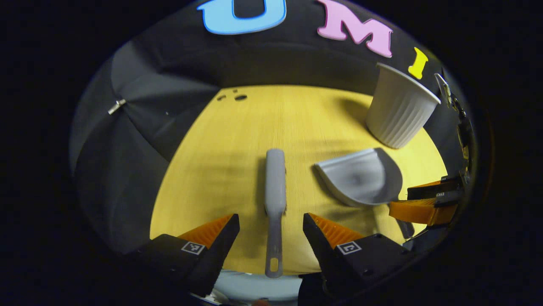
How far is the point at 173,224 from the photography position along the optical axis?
0.20 m

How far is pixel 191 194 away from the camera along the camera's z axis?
25.4 centimetres

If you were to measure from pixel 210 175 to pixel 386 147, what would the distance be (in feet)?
1.67

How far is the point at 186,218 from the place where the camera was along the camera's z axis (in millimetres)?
218

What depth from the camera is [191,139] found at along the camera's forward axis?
370 mm

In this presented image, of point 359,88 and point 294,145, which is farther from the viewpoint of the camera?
point 359,88

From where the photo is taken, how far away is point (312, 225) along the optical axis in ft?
0.37

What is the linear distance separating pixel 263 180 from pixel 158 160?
22.29 inches

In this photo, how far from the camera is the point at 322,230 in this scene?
0.320ft

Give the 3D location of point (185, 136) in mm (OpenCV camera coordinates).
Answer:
(-284, -71, 383)

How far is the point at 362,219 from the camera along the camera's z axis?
0.20 meters

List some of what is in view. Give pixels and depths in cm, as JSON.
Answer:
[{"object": "counter", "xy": [237, 140], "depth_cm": 35.3}]

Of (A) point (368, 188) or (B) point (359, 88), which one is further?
(B) point (359, 88)

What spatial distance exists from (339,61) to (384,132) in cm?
41.3

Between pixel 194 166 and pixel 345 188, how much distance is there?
0.35 meters

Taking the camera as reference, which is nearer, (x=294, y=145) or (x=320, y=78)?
(x=294, y=145)

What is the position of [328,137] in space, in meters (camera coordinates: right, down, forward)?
(0.156, -0.057, 0.344)

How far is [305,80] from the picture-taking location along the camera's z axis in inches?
21.66
